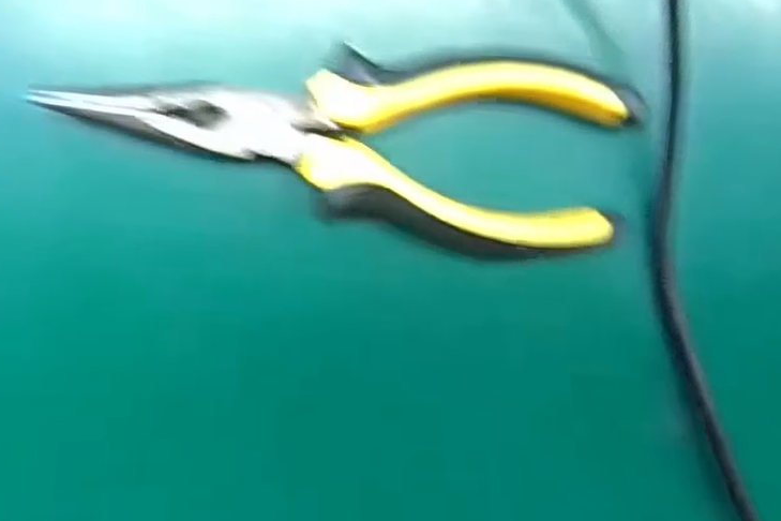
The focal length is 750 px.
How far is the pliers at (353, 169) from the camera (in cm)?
20.4
